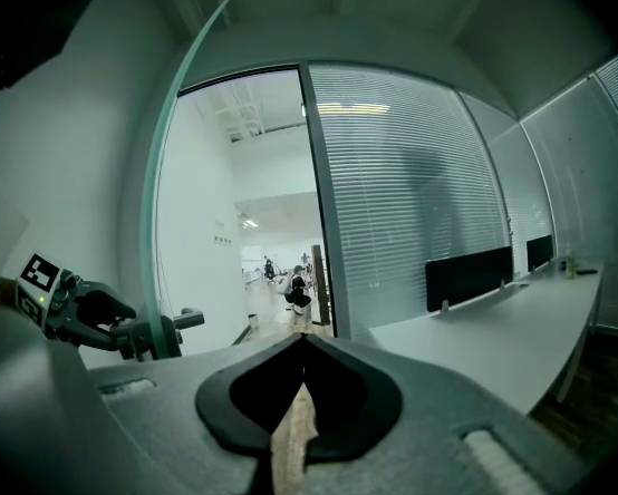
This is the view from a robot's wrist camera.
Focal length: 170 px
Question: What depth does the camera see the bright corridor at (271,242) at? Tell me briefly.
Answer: It's about 3.02 m away.

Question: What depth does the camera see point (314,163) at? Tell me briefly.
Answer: It's about 0.73 m away.

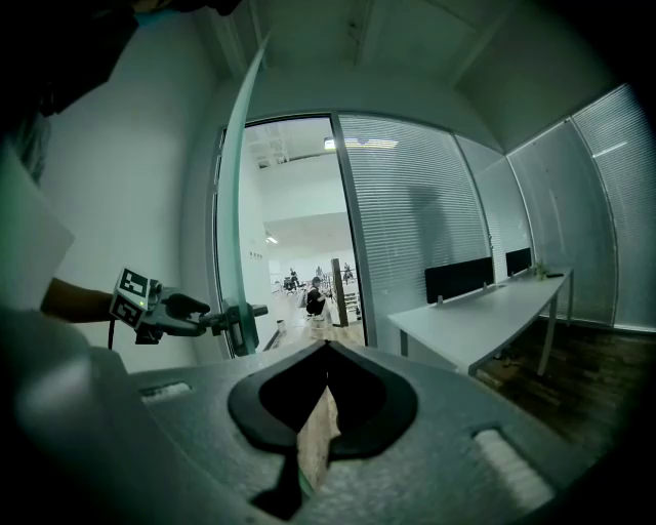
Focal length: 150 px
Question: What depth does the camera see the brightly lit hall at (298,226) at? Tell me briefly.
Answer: It's about 3.08 m away.

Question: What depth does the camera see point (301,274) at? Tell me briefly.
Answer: It's about 3.18 m away.

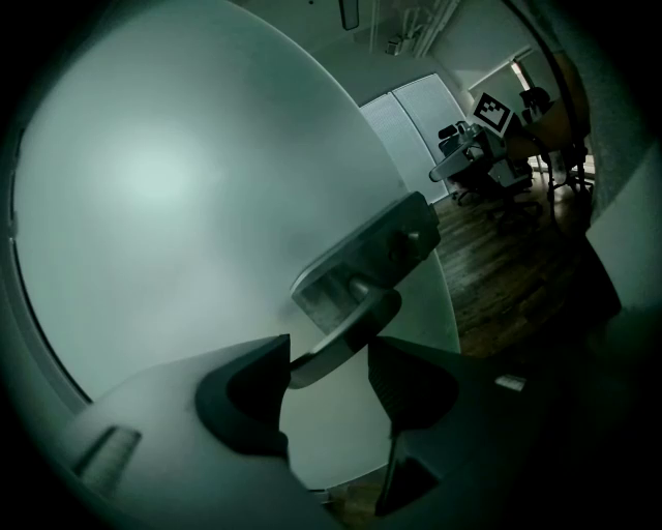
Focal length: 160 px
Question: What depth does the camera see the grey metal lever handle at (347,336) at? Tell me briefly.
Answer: It's about 0.09 m away.

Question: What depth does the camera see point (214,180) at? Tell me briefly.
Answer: It's about 0.11 m away.

